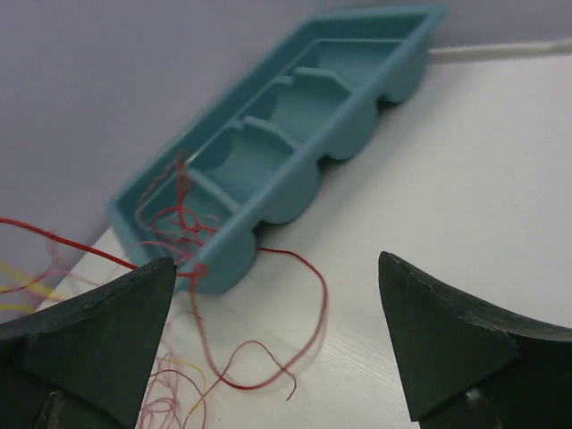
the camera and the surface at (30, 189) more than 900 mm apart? No.
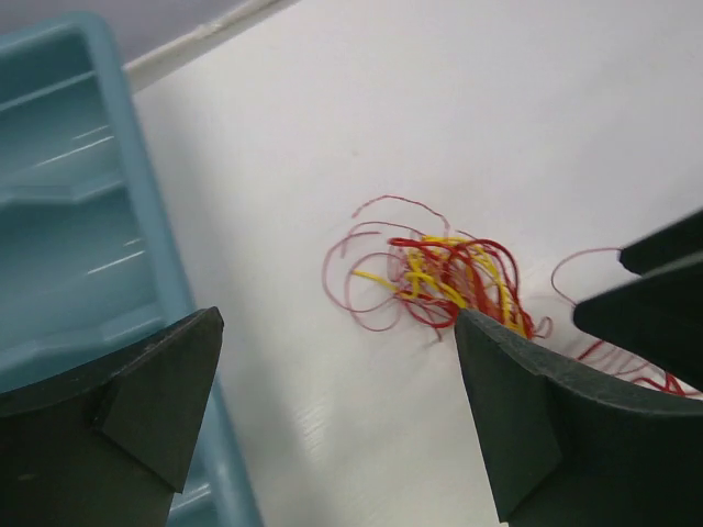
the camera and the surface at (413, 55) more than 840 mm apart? No.
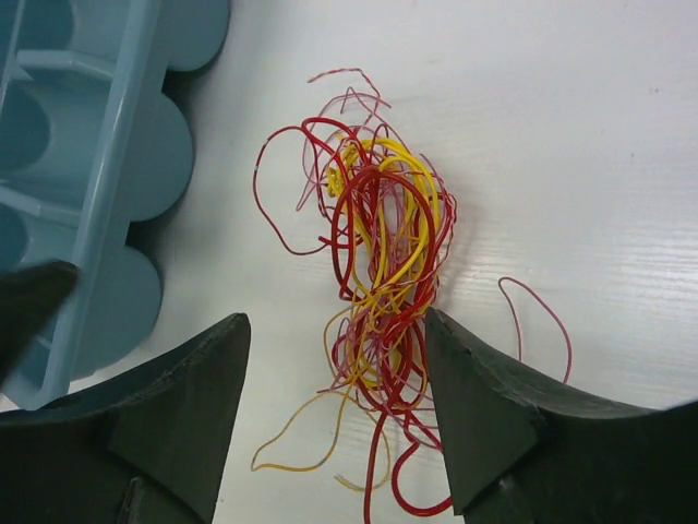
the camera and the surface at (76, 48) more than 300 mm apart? Yes.
